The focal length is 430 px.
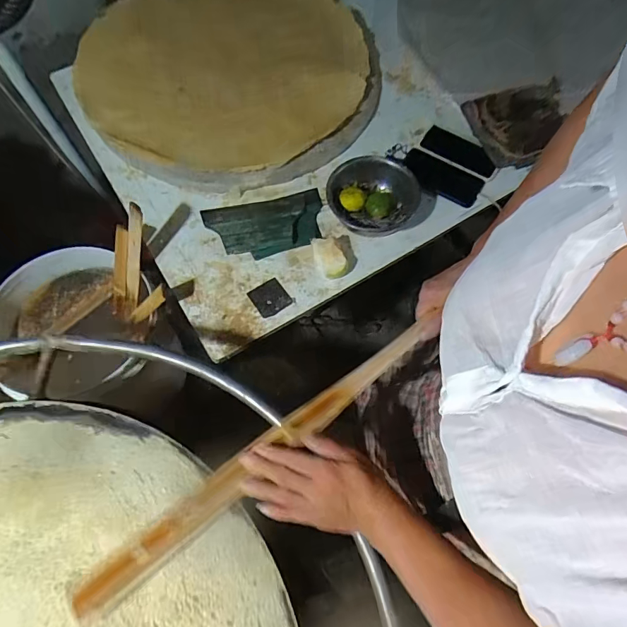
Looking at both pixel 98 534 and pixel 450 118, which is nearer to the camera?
pixel 98 534

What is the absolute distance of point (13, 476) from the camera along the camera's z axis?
1.566 feet

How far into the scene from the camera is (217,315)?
2.454 ft

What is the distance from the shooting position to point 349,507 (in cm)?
44.1

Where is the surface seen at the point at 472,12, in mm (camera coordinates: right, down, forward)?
(381, -723, 1040)

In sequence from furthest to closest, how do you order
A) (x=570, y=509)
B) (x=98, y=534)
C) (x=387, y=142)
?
(x=387, y=142) > (x=98, y=534) > (x=570, y=509)

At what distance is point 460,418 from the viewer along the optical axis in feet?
0.956

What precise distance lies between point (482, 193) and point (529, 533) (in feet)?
2.455

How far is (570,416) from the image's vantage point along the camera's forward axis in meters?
0.212

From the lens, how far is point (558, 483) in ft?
0.701

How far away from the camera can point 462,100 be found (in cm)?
93.6

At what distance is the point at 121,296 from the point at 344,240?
43.2 cm

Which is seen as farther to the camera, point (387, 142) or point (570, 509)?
point (387, 142)

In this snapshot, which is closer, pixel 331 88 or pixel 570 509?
pixel 570 509

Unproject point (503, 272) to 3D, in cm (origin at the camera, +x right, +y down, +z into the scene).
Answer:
(12.7, -2.7, 28.9)

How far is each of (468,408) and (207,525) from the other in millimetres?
315

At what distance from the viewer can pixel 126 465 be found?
19.04 inches

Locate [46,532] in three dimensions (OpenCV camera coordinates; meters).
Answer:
(-0.278, 0.228, 0.452)

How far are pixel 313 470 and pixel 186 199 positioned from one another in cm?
60.2

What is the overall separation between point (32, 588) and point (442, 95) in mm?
1062

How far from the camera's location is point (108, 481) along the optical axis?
47.4 centimetres

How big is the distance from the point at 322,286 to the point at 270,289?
0.302 feet

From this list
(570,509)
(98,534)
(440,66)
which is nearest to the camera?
(570,509)
